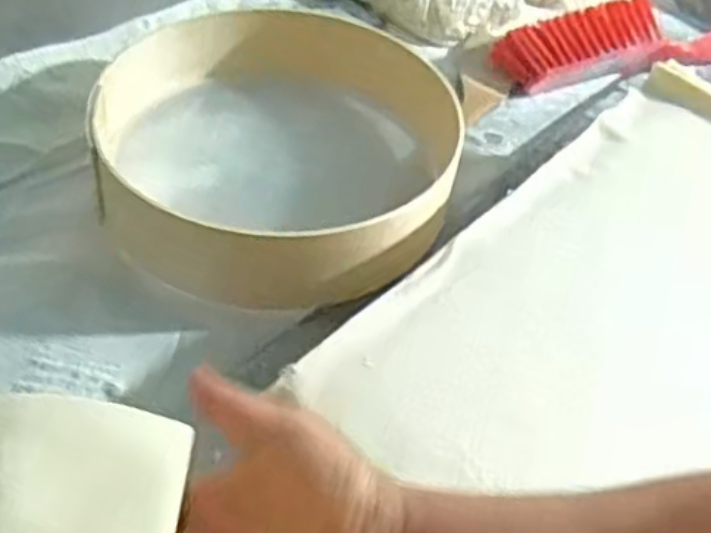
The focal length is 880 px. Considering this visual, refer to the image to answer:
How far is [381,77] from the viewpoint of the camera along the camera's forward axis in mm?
771

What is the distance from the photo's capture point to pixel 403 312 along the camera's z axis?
1.811 ft

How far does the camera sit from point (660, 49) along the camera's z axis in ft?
3.01

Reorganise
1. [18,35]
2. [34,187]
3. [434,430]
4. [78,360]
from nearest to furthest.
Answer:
[434,430] < [78,360] < [34,187] < [18,35]

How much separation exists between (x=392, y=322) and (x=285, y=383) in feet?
0.27

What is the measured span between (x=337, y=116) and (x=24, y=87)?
0.905 feet

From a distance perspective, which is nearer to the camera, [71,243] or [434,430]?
[434,430]

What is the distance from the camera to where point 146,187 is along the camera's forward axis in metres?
0.69

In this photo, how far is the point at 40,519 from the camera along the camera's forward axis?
11.98 inches

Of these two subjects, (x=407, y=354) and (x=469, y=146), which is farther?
(x=469, y=146)

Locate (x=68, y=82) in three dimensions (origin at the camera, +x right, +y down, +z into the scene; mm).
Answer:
(-260, -166, 781)

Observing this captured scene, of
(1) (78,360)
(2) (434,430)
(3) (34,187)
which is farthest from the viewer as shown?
(3) (34,187)

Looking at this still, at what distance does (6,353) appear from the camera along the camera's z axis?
59.9 cm

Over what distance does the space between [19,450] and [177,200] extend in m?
0.39

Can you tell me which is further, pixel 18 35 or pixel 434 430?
pixel 18 35

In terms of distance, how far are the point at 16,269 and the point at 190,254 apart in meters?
0.14

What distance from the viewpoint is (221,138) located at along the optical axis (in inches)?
29.95

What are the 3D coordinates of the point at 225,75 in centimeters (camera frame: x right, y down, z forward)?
(-11.8, -17.4, 79.5)

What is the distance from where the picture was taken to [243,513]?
15.30 inches

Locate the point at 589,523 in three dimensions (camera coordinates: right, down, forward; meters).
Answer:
(0.096, 0.105, 0.373)

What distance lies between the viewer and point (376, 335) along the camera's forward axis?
1.764 ft

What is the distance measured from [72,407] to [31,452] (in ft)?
0.09

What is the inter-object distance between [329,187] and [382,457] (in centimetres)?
31.6
